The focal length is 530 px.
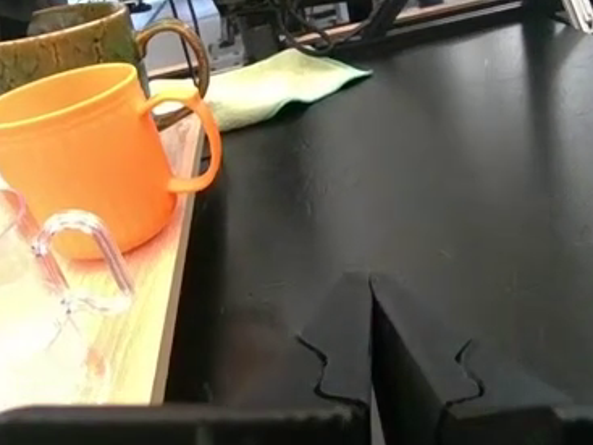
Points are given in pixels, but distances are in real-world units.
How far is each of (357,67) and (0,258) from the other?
504 millimetres

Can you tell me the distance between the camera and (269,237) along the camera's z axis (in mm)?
358

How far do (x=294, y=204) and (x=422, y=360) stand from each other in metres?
0.32

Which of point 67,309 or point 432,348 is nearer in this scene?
point 432,348

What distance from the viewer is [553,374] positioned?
223 mm

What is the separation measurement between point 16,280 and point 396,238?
21.6cm

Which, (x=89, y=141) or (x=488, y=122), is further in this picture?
(x=488, y=122)

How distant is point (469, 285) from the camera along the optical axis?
27.8 centimetres

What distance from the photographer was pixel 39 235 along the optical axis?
180mm

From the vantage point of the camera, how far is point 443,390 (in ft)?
0.20

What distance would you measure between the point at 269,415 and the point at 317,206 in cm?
34.3

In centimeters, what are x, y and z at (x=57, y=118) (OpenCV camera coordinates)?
(-10.9, -4.7, 24.3)

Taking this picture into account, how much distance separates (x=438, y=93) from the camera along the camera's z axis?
0.49 metres

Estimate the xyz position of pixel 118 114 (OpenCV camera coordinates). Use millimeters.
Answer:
(-87, -53, 260)

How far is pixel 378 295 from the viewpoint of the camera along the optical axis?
0.297 ft

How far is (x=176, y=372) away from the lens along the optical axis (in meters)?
0.28

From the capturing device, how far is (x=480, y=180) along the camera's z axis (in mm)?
355

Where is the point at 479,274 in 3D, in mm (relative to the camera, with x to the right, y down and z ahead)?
(100, 28, 283)

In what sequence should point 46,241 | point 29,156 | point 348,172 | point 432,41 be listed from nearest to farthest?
point 46,241 < point 29,156 < point 348,172 < point 432,41

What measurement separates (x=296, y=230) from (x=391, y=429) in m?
0.28

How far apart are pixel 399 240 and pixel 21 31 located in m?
0.29

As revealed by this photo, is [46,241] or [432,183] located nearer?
[46,241]

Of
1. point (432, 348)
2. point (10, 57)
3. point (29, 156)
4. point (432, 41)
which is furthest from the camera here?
point (432, 41)
